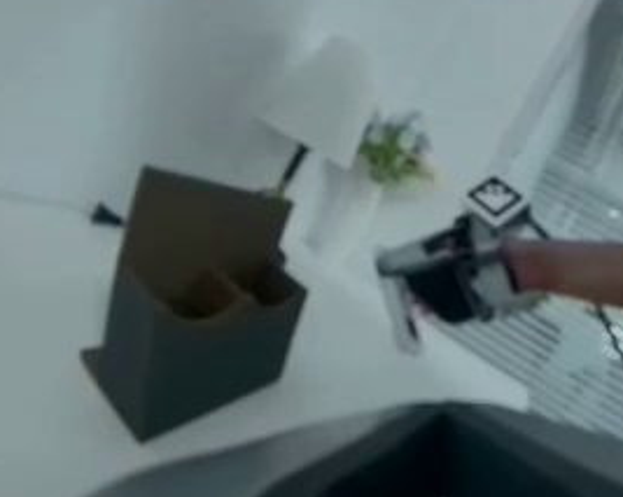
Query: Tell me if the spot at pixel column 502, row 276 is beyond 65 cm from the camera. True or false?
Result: false
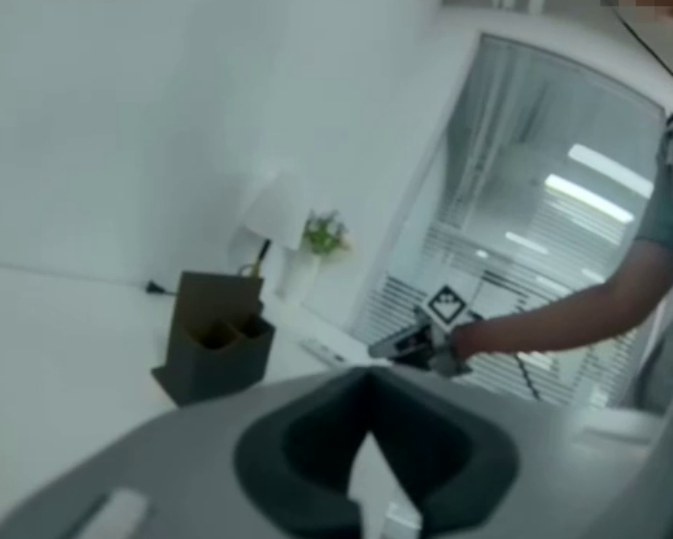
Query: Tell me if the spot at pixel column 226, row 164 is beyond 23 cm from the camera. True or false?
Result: true
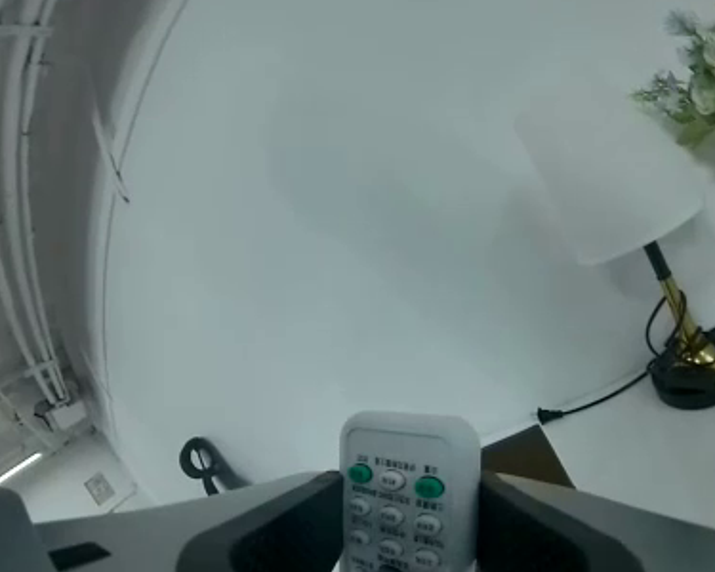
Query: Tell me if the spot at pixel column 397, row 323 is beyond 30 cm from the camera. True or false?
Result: true
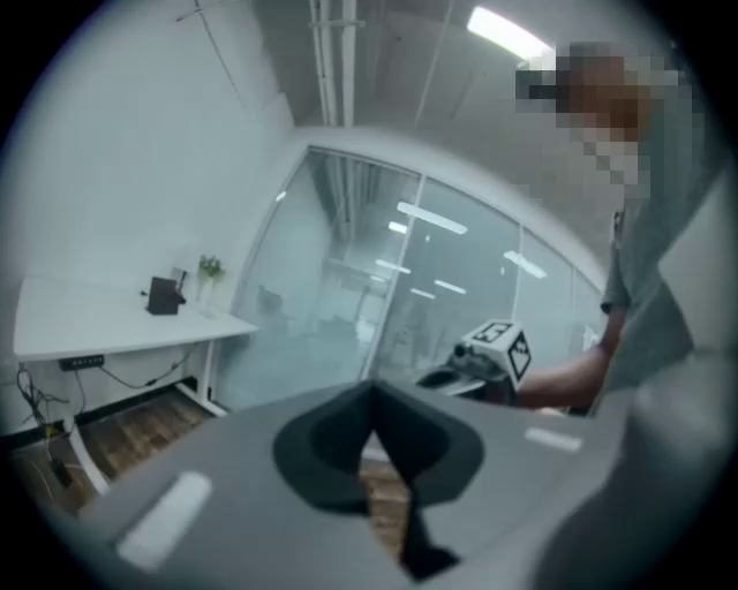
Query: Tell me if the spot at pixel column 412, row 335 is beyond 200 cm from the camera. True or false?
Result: false
